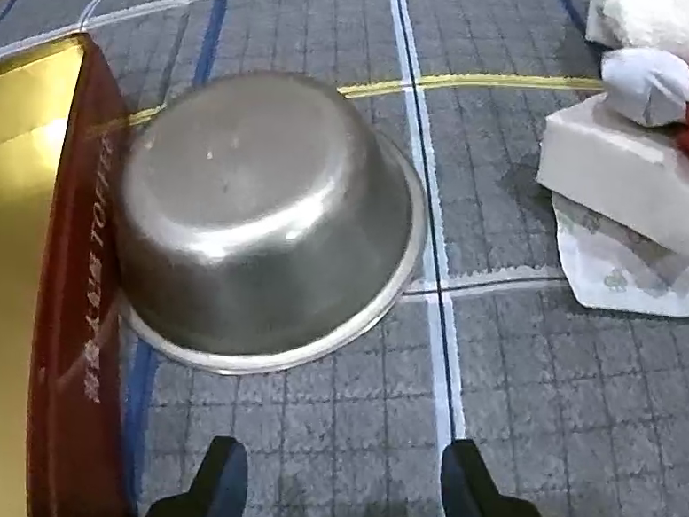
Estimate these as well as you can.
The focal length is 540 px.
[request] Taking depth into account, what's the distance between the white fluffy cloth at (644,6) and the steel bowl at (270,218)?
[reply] About 18.8 cm, straight-line.
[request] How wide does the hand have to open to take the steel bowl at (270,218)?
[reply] About 11.1 cm across.
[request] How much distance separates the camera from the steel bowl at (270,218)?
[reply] Roughly 16.3 cm from the viewpoint.
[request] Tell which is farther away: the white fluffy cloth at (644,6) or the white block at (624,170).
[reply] It would be the white fluffy cloth.
